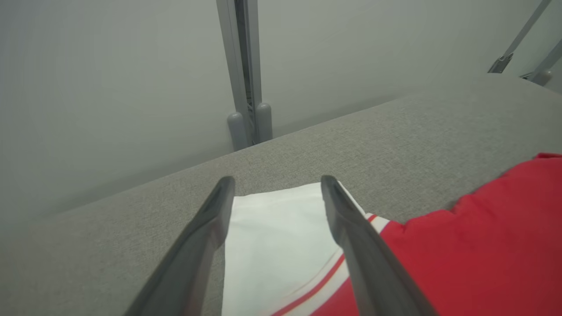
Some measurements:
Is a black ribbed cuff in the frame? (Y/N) N
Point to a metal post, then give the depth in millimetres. (254, 66), 474 mm
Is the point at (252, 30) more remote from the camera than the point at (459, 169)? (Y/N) Y
